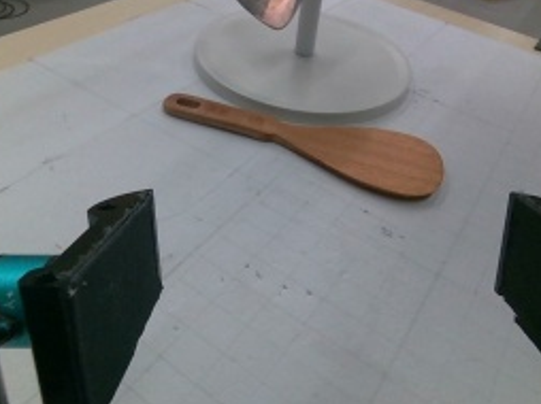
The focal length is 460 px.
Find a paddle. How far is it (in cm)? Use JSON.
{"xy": [322, 143], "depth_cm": 34.9}
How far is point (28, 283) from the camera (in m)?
0.06
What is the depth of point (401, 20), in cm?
56.3
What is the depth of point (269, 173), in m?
0.33
